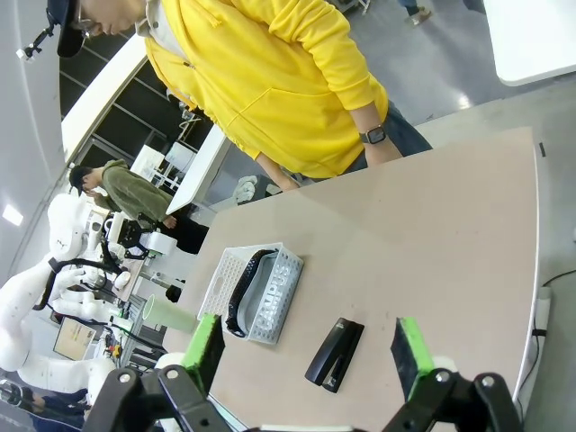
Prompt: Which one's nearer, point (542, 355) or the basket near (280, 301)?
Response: The basket near (280, 301).

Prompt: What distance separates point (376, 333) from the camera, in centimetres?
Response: 47.5cm.

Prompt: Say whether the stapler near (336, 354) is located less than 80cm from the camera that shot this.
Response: Yes.

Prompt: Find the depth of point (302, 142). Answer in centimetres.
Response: 78.7cm.

